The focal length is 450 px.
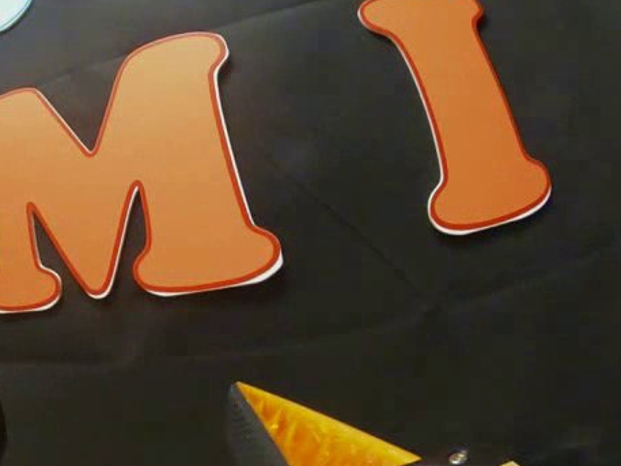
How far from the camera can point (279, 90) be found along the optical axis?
15.95 inches

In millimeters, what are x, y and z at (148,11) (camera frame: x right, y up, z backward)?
(-165, 297, -427)

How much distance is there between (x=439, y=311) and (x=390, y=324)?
0.164 feet

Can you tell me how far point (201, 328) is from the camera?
0.392m

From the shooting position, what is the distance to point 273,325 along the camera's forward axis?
0.392m

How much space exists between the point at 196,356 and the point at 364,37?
393 millimetres

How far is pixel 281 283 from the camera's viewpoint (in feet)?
1.287

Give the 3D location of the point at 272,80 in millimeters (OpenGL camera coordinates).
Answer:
(-28, 166, -406)

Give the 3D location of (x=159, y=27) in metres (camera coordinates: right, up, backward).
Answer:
(-0.150, 0.265, -0.422)

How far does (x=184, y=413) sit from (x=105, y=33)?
0.494 m

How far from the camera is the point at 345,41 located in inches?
16.17

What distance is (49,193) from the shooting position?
39.2cm

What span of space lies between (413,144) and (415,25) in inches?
5.80

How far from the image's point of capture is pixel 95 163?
39.4 cm

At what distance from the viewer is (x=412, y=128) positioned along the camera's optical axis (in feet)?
1.307

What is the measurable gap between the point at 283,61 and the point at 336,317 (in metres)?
0.279

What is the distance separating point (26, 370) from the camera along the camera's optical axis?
391mm

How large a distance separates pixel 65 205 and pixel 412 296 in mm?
360
